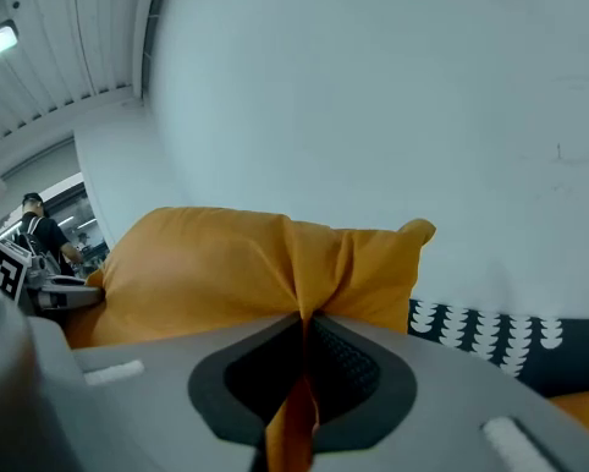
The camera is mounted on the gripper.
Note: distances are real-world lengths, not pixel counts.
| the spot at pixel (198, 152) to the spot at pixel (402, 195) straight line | 1.11 meters |
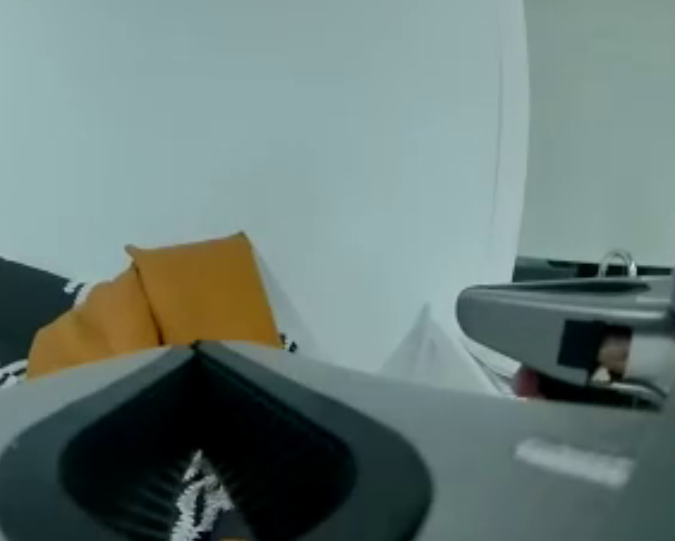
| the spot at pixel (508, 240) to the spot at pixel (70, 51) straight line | 1.50 meters |
